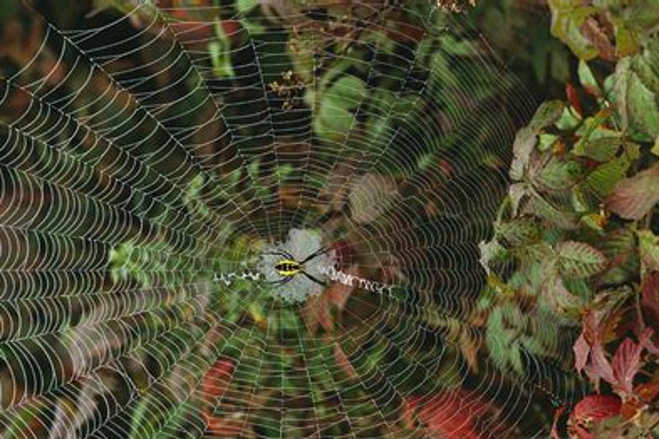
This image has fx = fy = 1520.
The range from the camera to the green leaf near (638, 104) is 1.07 meters.
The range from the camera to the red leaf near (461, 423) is 1.55 meters.
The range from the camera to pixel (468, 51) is 1.44 meters.
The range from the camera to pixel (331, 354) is 1.68 meters.
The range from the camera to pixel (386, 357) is 1.67 meters.
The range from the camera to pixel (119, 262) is 1.58 meters.
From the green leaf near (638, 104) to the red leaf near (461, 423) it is 0.56 meters.
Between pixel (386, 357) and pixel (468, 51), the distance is 0.39 meters.
